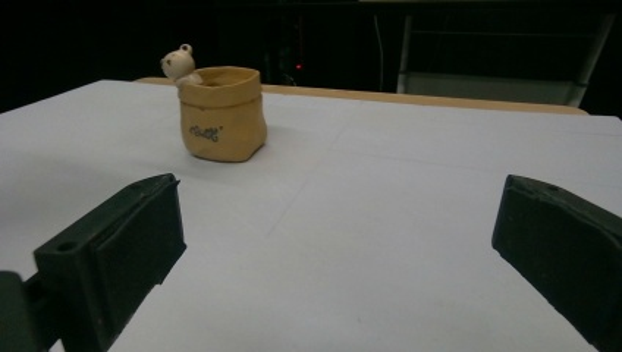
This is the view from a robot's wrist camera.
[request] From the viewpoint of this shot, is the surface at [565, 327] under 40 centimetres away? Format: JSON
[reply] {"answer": true}
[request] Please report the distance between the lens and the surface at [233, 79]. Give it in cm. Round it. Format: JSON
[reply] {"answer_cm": 33}
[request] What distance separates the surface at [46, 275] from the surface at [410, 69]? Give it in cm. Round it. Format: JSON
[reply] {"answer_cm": 179}
